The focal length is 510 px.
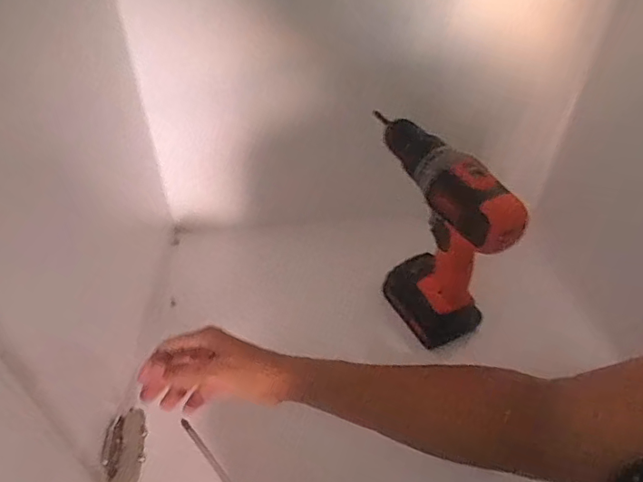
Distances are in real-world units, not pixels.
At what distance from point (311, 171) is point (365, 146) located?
0.274 feet

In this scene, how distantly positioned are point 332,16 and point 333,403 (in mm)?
419

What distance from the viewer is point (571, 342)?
62.5 centimetres

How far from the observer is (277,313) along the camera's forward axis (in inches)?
31.72

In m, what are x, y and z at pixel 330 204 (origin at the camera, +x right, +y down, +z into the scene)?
(0.013, -0.054, 0.746)

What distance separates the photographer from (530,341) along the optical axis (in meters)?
0.64

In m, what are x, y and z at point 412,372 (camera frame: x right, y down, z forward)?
(0.081, 0.118, 0.462)

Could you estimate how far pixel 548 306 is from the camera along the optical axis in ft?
2.08

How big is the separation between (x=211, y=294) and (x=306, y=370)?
1.174 feet

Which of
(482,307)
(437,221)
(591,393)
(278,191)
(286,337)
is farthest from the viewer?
(286,337)

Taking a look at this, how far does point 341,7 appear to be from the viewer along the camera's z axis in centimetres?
56.8

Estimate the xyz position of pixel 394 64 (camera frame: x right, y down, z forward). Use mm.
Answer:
(88, -214, 622)

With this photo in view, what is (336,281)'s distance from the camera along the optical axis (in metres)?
0.80

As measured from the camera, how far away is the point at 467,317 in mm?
619

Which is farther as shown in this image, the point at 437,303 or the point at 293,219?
the point at 293,219

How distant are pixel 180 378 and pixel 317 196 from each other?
360mm

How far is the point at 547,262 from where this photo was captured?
63.2cm

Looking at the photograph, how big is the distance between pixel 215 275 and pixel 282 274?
10.3 centimetres

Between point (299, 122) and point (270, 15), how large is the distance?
0.14m

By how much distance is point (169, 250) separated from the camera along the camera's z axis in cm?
75.5

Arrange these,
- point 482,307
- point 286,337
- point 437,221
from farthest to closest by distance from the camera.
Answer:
point 286,337, point 482,307, point 437,221

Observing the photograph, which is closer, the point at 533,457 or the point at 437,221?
the point at 533,457

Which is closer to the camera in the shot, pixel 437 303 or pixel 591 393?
pixel 591 393
